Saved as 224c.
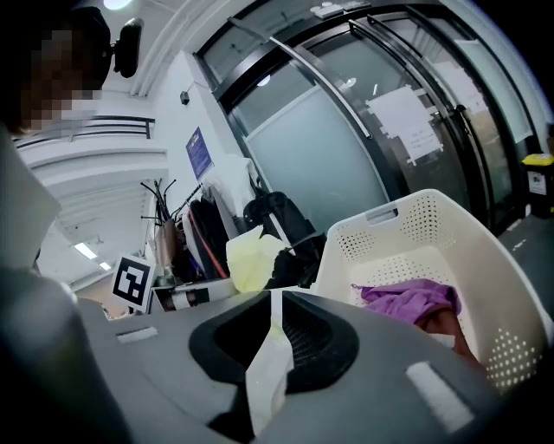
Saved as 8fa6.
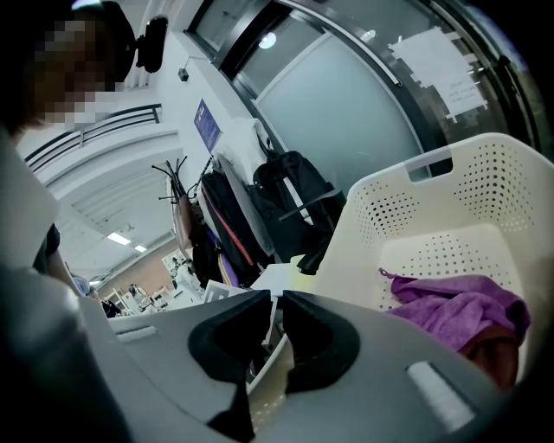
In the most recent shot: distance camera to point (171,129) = 1280 millimetres
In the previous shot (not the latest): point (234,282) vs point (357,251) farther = point (357,251)
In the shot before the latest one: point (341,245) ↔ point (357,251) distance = 47 millimetres
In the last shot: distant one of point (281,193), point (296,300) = point (281,193)
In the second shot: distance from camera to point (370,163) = 727 millimetres
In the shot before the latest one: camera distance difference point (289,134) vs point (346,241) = 714 millimetres
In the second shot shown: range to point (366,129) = 636 millimetres
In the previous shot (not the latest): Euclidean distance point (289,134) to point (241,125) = 628 millimetres
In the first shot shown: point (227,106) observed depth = 1189 millimetres
